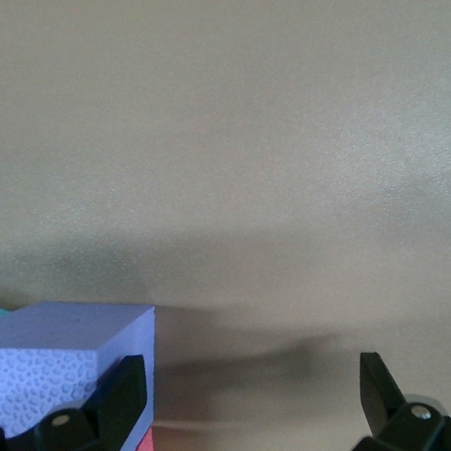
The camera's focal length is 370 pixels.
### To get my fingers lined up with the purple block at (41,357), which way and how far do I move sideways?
left by 7.1 centimetres

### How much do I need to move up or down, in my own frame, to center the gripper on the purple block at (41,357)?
up by 1.9 centimetres

